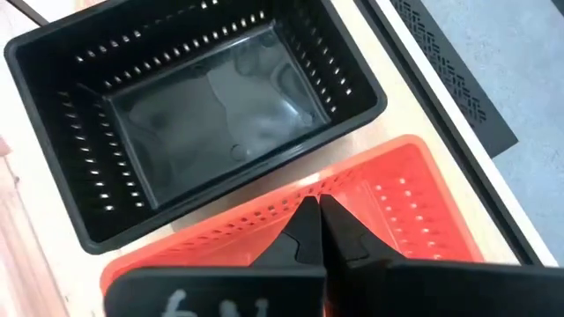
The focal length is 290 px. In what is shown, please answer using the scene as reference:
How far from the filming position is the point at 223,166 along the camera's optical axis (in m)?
0.20

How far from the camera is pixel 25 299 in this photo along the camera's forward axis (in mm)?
223

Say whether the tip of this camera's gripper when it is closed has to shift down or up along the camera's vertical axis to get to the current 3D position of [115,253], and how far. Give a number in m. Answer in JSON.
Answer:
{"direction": "down", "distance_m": 0.059}

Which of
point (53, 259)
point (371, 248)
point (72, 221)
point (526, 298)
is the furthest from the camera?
point (53, 259)

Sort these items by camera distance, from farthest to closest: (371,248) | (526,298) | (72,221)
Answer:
(72,221)
(371,248)
(526,298)

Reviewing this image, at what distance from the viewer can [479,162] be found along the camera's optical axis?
24.0 centimetres

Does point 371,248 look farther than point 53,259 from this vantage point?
No

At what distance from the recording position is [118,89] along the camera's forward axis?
0.20m

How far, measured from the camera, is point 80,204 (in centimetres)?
13.4

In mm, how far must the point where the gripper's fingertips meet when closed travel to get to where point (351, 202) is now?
86

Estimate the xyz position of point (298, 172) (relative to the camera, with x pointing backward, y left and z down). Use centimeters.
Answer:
(-20.9, -0.9, 0.9)

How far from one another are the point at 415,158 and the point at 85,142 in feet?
0.58

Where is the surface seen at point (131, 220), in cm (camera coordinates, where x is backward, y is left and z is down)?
(-16.0, 8.8, 3.5)

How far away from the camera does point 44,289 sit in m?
0.23

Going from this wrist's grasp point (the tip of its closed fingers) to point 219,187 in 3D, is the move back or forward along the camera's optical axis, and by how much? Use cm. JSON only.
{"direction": "forward", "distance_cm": 2.8}

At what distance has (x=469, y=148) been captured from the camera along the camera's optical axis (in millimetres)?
234

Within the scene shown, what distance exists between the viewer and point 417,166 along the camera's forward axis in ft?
0.44

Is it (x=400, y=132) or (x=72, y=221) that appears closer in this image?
(x=72, y=221)

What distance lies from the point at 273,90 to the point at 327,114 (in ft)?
0.14

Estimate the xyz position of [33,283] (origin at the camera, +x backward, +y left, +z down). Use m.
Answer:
(-0.225, 0.203, 0.100)

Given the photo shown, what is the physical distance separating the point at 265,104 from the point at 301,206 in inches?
4.98

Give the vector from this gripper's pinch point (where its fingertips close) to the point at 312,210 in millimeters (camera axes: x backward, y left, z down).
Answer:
(20, 2, -3)

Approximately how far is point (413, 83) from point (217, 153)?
0.17 m

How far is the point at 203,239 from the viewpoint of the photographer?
0.456 ft

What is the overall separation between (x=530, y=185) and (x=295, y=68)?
52.61 inches

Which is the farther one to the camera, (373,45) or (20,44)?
(373,45)

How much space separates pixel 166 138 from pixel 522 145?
1.41m
